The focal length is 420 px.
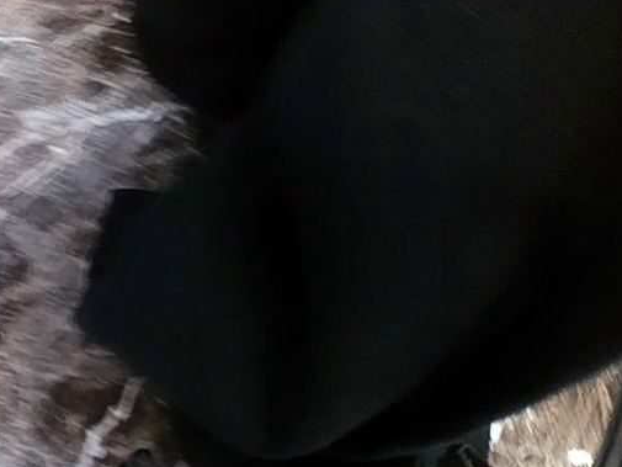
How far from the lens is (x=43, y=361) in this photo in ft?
0.431

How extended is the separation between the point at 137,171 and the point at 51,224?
0.046m

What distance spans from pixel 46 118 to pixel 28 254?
2.73 inches

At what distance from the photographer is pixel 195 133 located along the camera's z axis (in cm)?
19.7

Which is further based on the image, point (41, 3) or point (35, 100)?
point (41, 3)

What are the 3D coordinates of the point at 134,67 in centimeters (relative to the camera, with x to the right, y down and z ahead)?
(-9.2, -8.9, 19.9)

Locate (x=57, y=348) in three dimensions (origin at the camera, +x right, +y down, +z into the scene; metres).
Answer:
(-0.096, 0.043, 0.135)

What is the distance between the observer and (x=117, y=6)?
0.213 metres

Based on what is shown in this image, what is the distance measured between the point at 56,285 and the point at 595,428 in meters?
0.330

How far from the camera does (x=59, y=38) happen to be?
189mm

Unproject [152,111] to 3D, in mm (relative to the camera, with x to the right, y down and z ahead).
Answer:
(-78, -61, 193)

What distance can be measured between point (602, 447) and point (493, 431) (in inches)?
4.75

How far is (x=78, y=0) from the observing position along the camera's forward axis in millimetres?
204

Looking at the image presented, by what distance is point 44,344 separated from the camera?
0.134 metres

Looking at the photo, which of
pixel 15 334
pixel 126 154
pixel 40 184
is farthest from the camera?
pixel 126 154

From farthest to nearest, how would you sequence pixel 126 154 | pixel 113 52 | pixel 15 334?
pixel 113 52 → pixel 126 154 → pixel 15 334

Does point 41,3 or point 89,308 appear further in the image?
point 41,3

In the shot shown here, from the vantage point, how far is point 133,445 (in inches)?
5.23

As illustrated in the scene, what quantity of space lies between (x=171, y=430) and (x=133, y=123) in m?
0.139

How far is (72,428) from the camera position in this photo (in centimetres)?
12.6

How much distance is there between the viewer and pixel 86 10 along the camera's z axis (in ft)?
0.668

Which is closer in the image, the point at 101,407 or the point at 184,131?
the point at 101,407

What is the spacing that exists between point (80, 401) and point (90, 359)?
17 millimetres
